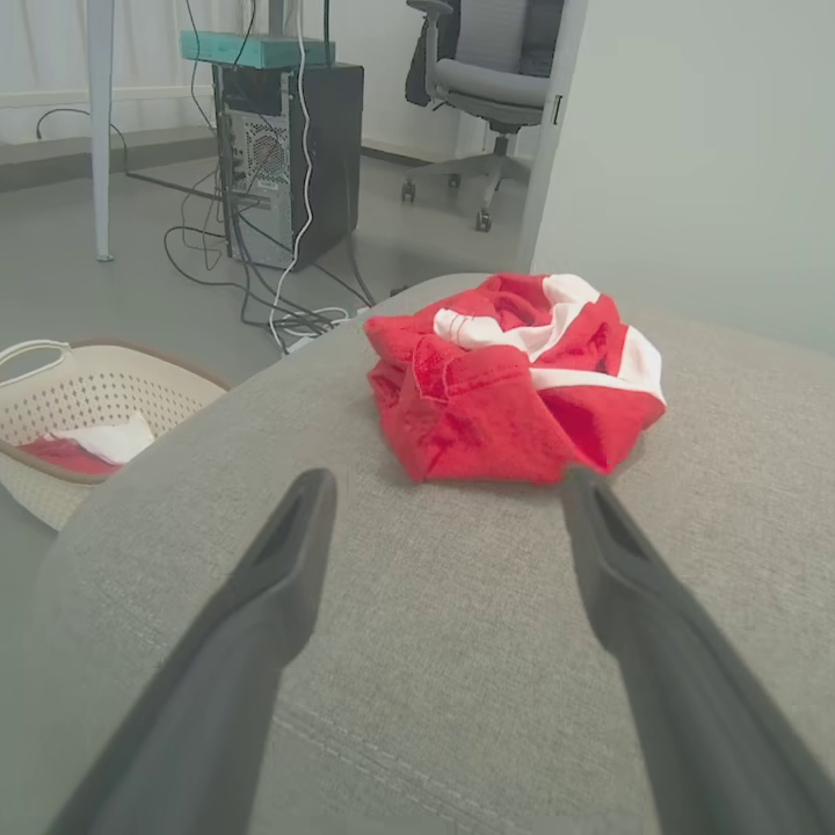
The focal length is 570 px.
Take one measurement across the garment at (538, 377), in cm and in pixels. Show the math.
True size ≈ 16.3 cm
Endpoints: (373, 392), (661, 367)
Size in the image = √((661 - 373)² + (392 - 367)²) = 289 px
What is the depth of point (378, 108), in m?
2.731
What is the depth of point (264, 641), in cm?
7.5
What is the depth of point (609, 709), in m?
0.206
